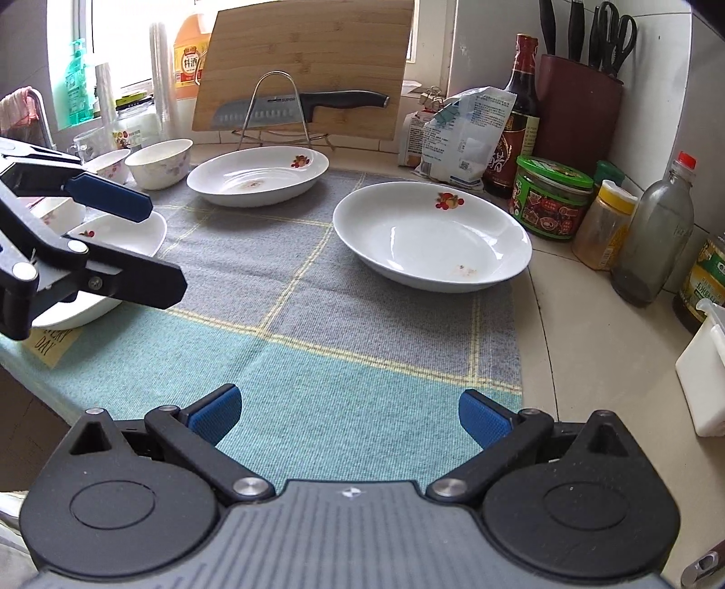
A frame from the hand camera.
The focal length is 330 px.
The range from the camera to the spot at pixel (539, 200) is 328 mm.
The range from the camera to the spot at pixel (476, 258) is 302 mm.
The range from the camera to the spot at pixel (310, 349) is 223 mm.
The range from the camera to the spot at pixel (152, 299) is 116 mm.
